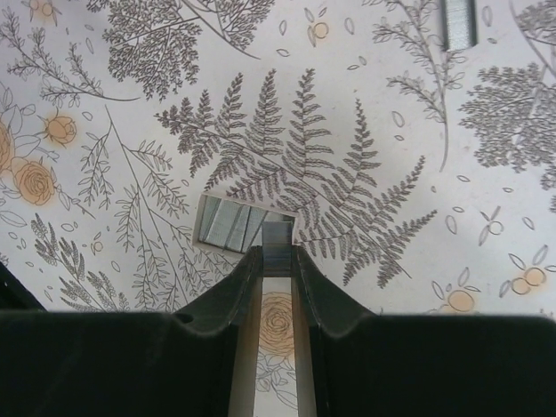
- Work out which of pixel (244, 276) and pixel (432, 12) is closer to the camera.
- Pixel (244, 276) is closest.
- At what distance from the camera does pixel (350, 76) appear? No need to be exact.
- 7 inches, roughly.
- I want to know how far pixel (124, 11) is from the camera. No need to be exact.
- It's about 8 inches away.
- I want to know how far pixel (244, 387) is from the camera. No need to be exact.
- It's roughly 3 inches from the lens.
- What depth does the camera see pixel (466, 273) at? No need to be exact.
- The depth is 7 inches.
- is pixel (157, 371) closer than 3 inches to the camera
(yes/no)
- Yes.
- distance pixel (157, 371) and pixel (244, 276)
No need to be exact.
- Around 3 inches.
